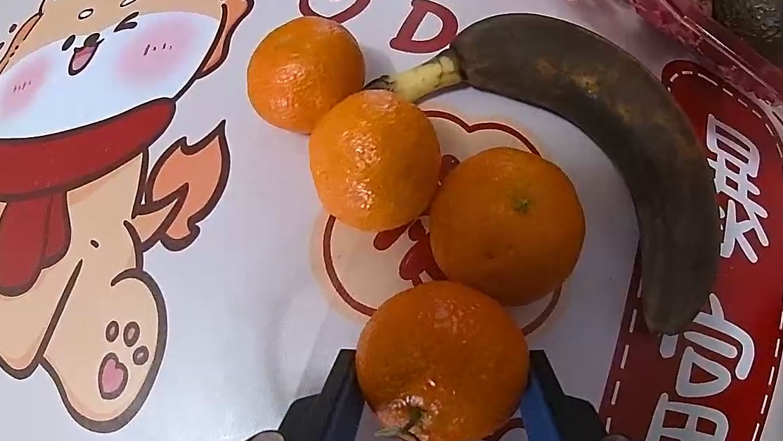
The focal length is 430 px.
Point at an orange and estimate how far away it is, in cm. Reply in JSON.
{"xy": [439, 355], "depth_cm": 9.4}
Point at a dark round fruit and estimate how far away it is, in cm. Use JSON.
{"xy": [755, 3], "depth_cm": 11.9}
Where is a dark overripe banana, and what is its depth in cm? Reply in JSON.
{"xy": [537, 60], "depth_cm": 13.5}
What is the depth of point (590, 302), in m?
0.14
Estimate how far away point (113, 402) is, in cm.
11.6
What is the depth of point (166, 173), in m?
0.14
